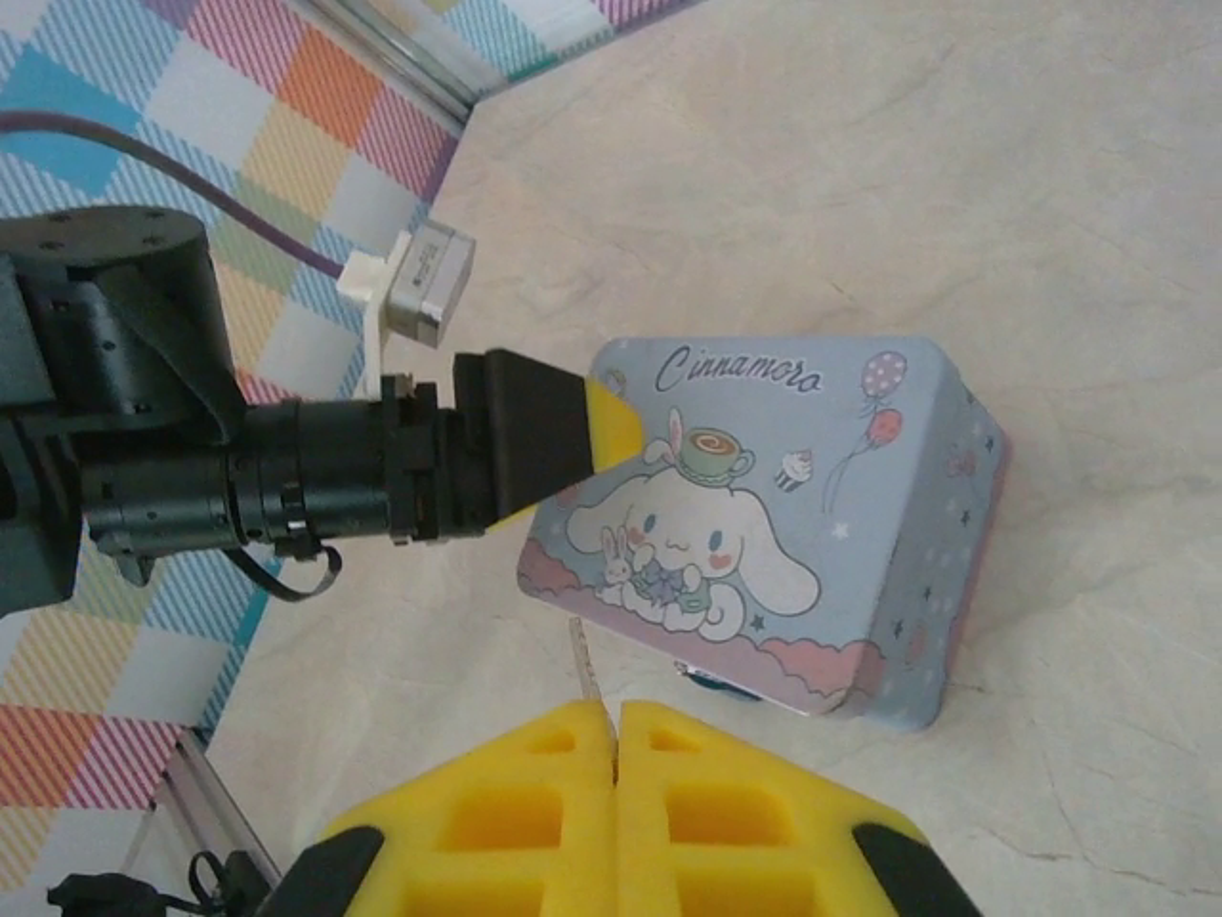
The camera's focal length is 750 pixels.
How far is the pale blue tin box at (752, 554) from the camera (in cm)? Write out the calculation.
Actual size: about 12.8 cm
Opposite edges: (717, 679), (815, 338)
Size in pixels = sqrt((815 - 717)^2 + (679 - 338)^2) = 355 px
Depth = focal length * actual size / size in pixels = 750 * 12.8 / 355 = 27.0 cm
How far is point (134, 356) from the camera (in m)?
0.233
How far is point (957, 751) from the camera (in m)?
0.265
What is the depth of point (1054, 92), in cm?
33.2
